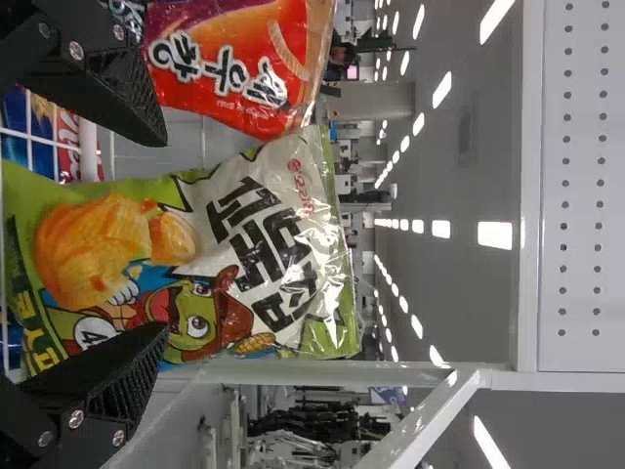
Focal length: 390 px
Question: Work out how far the Gkobukchip bag near (225, 254) is from the surface at (188, 16). Reply in plain English.
Answer: Roughly 152 millimetres.

Question: Which has the lower depth value, the surface at (281, 376) or the Gkobukchip bag near (225, 254)? Reply in plain English.
Answer: The Gkobukchip bag near (225, 254), I think.

Question: Which one is more in the foreground, the surface at (316, 197) or the surface at (121, 325)? Reply in plain English.
Answer: It looks like the surface at (121, 325) is nearer.

Question: Of the surface at (203, 392) and the surface at (188, 16), which one is farther from the camera? Reply in plain English.
Answer: That would be the surface at (203, 392).

Question: If I'm looking through this camera, how far away is the surface at (548, 317)? Reply in plain English.
Answer: It's roughly 285 millimetres from the lens.

